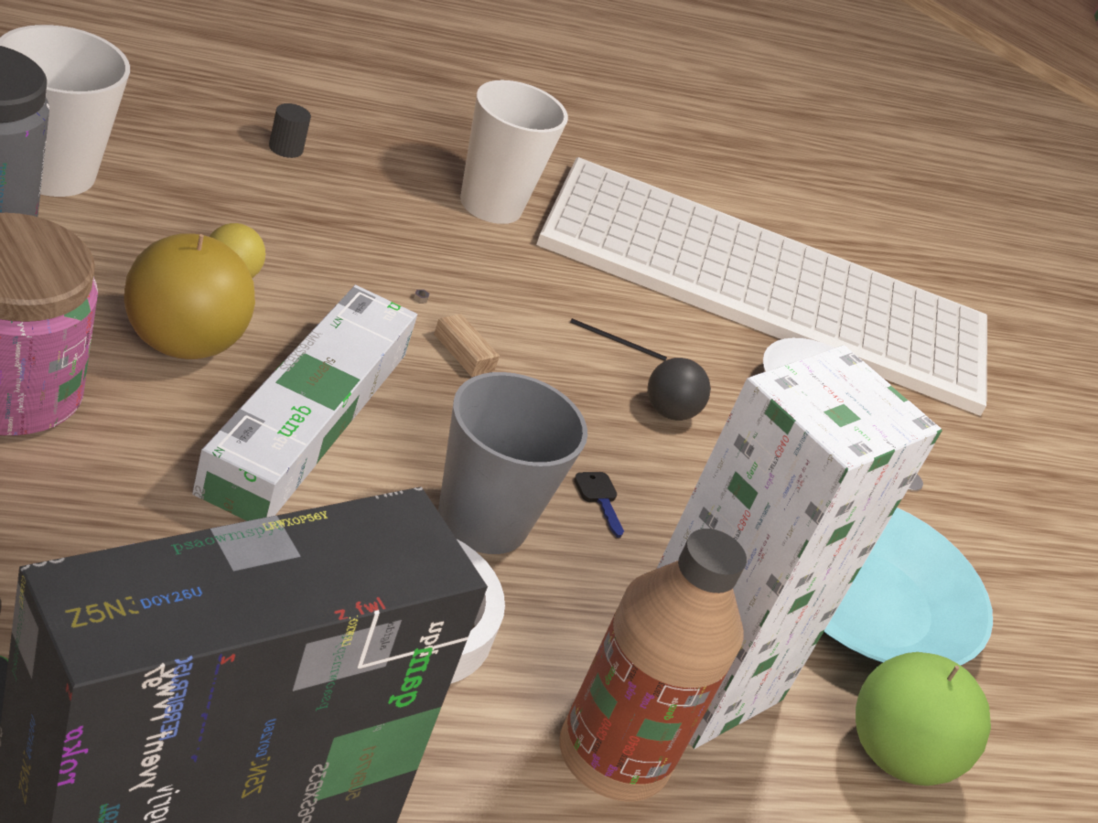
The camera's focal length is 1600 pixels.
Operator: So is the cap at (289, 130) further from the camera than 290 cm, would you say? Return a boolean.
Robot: False
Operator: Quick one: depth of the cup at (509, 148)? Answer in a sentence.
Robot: It's 116.1 cm away.
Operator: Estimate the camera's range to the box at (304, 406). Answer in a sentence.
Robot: That's 93.4 cm.
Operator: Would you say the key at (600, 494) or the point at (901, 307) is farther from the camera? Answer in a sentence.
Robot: The point at (901, 307) is the more distant one.
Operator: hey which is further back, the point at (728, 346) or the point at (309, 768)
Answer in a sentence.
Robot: The point at (728, 346) is the farther one.
